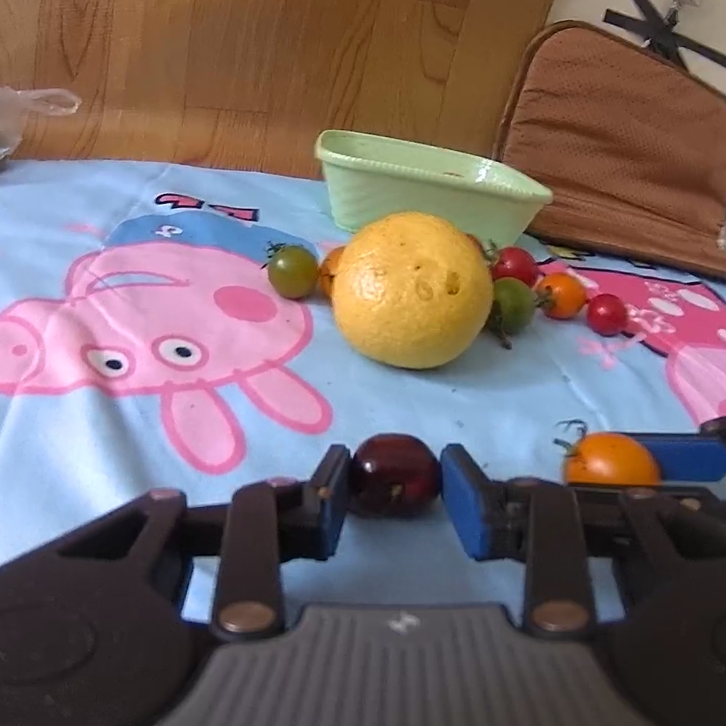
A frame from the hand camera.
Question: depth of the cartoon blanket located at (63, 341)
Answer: 19.0 cm

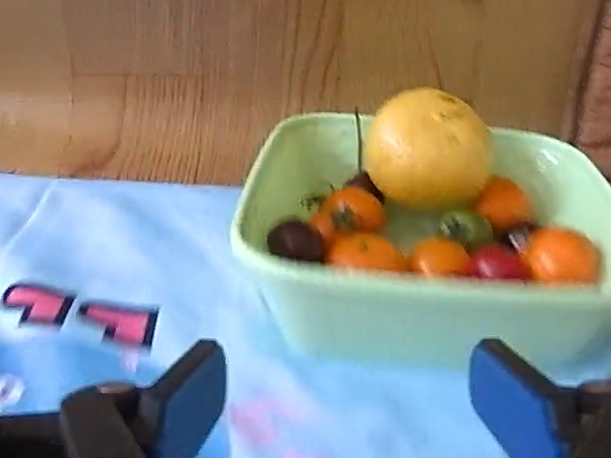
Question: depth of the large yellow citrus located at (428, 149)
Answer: 33.4 cm

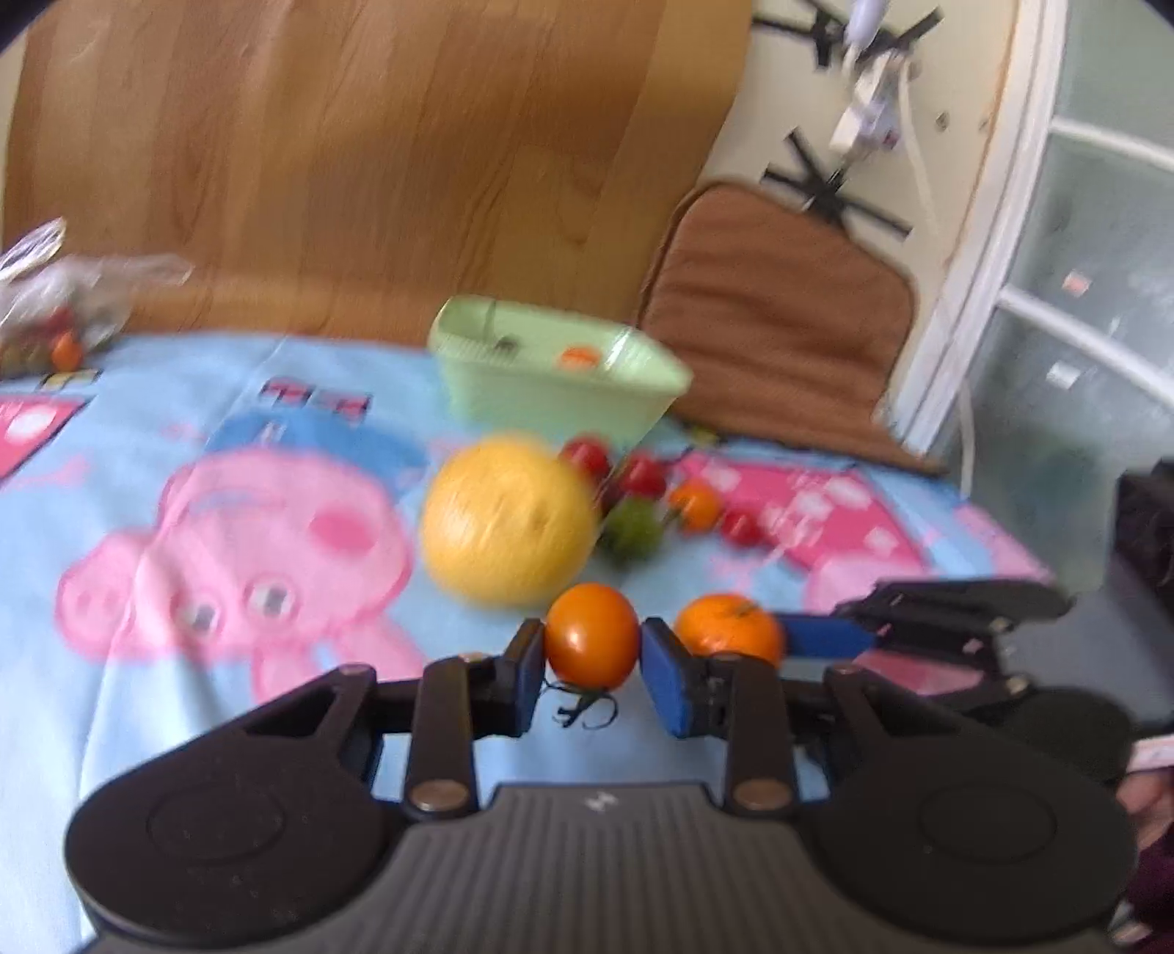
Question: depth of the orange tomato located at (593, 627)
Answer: 14.9 cm

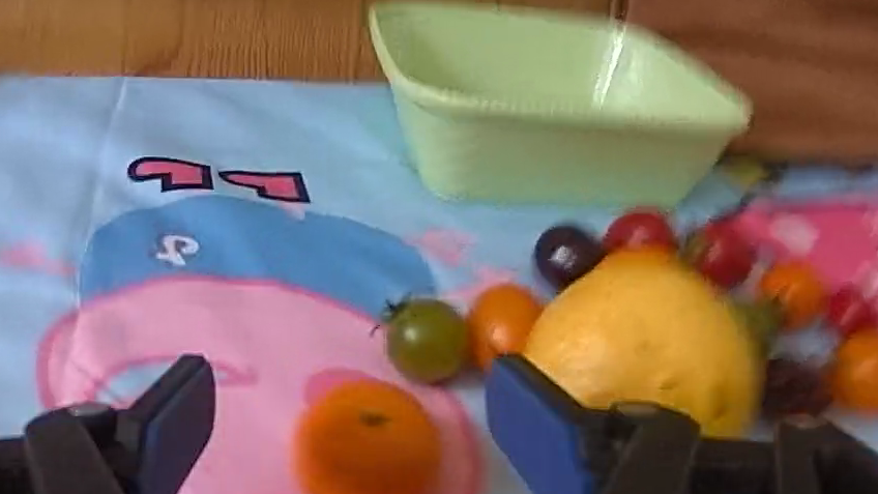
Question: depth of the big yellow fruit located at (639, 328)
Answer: 18.4 cm

